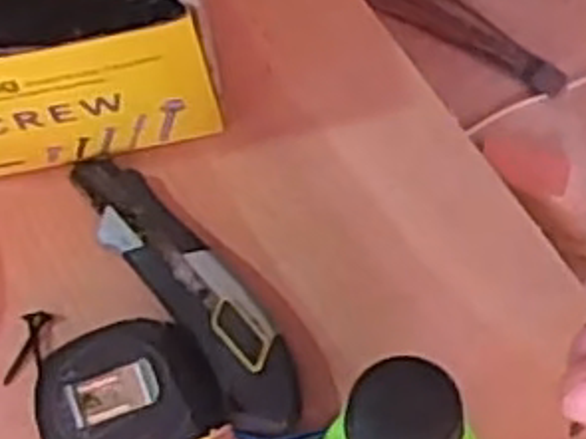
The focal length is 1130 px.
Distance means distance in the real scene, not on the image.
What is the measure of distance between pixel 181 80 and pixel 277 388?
5.44 inches

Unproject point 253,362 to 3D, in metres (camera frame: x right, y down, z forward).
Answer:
(-0.016, 0.059, 0.481)

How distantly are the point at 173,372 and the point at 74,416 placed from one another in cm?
4.1

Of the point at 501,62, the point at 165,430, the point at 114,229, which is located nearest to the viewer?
the point at 165,430

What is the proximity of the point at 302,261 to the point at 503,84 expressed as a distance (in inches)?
37.64

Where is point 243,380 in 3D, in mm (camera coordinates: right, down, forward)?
(-20, 66, 481)

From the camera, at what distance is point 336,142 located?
542 mm

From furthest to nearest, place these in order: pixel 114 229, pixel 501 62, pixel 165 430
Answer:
pixel 501 62 > pixel 114 229 > pixel 165 430

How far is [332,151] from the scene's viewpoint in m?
0.542

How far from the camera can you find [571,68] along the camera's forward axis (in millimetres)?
1420

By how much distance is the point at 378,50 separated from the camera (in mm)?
562

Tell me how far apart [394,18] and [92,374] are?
1.084 meters

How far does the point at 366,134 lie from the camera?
1.783ft

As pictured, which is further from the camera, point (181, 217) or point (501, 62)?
point (501, 62)

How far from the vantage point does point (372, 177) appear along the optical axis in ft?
1.766

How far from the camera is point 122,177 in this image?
0.530m

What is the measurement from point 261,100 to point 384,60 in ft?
0.210

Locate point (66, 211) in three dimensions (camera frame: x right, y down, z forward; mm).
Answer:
(-103, -4, 537)

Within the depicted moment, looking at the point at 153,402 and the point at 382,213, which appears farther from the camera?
the point at 382,213

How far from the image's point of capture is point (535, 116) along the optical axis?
1404mm

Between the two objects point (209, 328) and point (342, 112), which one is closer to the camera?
point (209, 328)

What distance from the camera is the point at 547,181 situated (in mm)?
1378

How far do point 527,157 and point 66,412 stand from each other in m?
1.012
